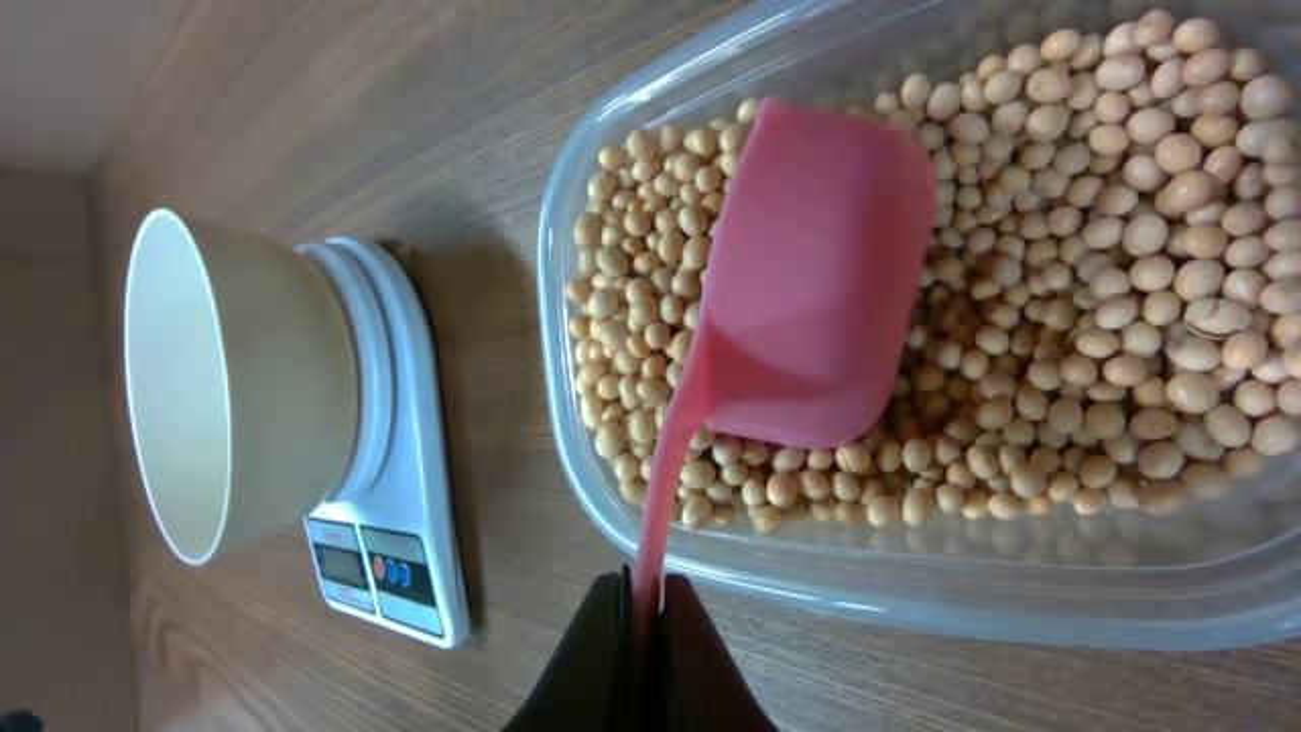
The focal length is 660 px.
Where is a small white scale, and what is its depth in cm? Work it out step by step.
Pixel: (381, 531)
Edges: (343, 239), (395, 630)
Span in pixels = √((395 − 343)² + (630 − 239)²) = 394 px
Physical span ≈ 21.4 cm
Depth = focal length × physical span / span in pixels = 660 × 21.4 / 394 = 35.8 cm
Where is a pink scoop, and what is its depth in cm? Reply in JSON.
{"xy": [828, 212], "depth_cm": 11.0}
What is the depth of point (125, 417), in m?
0.838
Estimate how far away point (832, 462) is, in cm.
14.2
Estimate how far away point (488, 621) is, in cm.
32.7
